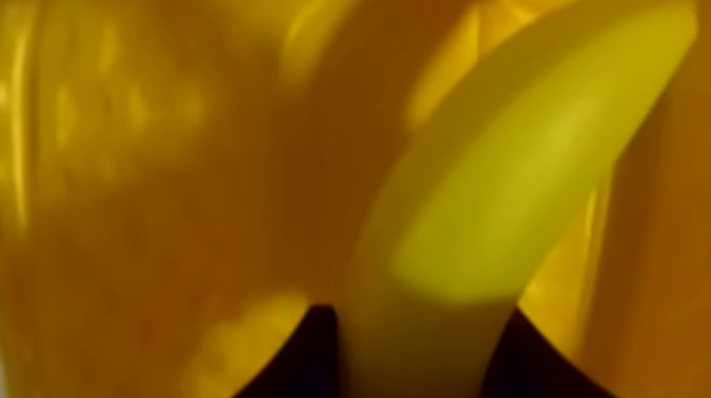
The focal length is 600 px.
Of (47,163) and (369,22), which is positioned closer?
(369,22)

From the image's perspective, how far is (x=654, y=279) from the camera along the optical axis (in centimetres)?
17.8

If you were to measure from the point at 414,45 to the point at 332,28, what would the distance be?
2.5 centimetres

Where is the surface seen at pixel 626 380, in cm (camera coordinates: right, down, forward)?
(9.4, 6.4, 18.8)

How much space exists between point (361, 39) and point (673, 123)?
3.92 inches

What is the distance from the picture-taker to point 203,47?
179 millimetres

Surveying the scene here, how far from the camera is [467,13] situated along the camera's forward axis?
17.3 cm

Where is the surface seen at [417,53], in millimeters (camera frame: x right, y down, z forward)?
(18, -44, 177)

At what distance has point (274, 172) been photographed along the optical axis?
0.19 metres

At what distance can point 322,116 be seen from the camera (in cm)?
18.4

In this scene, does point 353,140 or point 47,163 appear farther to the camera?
point 47,163

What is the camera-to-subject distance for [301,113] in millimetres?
183

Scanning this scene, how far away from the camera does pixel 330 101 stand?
0.598 ft

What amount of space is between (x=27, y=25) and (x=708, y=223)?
253 millimetres

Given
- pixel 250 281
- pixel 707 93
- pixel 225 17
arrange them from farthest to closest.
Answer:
1. pixel 250 281
2. pixel 225 17
3. pixel 707 93

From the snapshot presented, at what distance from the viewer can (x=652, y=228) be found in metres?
0.18

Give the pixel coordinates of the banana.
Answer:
[502,209]

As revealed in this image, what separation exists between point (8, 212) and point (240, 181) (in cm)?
11.4
